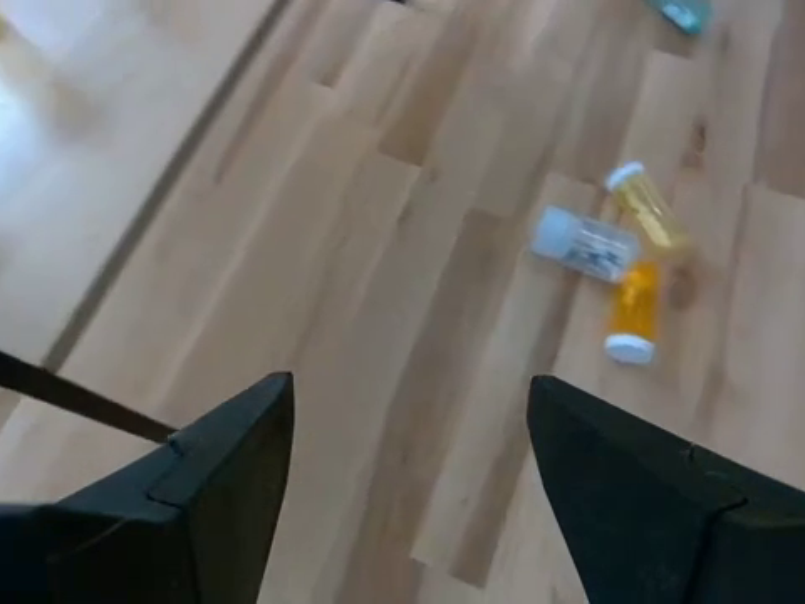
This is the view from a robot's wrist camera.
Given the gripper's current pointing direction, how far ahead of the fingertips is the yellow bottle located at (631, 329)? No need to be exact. It's 21 cm.
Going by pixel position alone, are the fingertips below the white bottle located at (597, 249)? Yes.
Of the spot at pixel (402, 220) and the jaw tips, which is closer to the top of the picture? The spot at pixel (402, 220) is nearer the top of the picture than the jaw tips.
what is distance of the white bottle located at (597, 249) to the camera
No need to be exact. The white bottle located at (597, 249) sits about 36 cm away.
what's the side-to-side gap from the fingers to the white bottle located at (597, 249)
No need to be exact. About 14 cm right, I think.
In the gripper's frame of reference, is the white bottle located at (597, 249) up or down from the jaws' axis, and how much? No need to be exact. In the end effector's frame, the vertical correction needed to align with the white bottle located at (597, 249) is 3 cm down.
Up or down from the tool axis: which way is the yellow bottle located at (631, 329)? In the gripper's frame, the vertical direction toward the yellow bottle located at (631, 329) is down.
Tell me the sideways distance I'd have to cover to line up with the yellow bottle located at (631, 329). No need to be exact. Something like 15 cm right.
